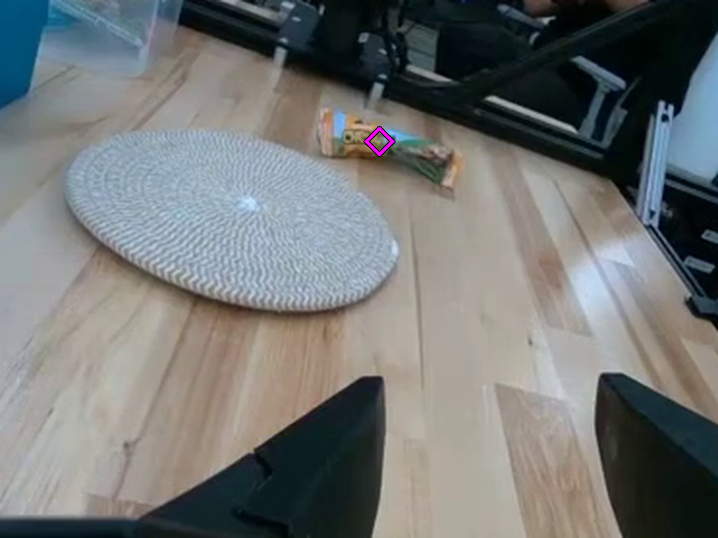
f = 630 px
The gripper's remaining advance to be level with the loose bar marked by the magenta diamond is 44.1 centimetres.
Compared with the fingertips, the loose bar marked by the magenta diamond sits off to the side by 6.2 centimetres to the left.
